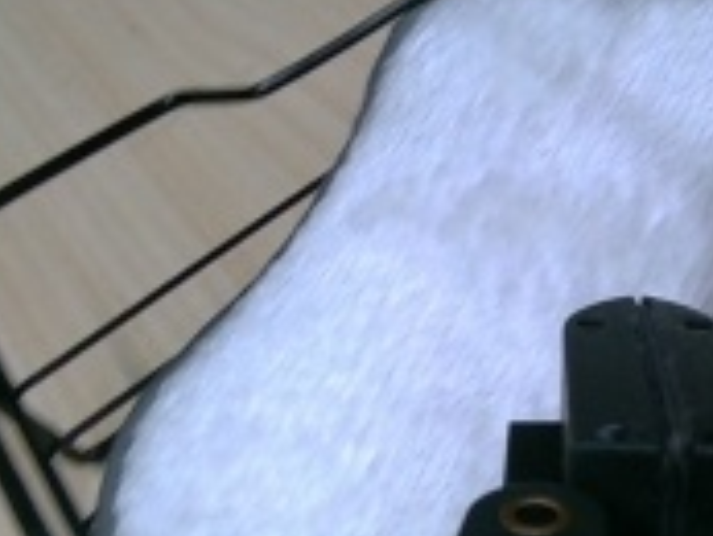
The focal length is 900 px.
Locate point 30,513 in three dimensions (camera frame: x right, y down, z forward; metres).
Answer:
(-0.068, 0.053, 0.208)

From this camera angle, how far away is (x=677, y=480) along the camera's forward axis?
0.070 m

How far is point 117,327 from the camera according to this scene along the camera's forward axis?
0.234 meters

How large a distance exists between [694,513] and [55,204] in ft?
0.742

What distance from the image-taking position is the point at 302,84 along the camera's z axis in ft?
0.878

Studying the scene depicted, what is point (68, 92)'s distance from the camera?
291 mm

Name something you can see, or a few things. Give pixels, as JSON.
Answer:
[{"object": "white peanut-shaped sponge", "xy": [500, 282]}, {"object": "black wire rack", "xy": [26, 224]}]

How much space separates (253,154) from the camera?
25.6cm

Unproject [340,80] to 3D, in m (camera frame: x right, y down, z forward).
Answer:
(-0.003, -0.053, 0.264)

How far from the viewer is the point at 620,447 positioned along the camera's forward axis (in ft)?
0.237

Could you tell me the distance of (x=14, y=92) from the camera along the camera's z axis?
297 millimetres

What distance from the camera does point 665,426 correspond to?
0.242 feet

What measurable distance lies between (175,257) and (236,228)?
0.017 metres

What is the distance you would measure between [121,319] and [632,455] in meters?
0.181

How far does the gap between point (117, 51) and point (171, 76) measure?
2.4 cm
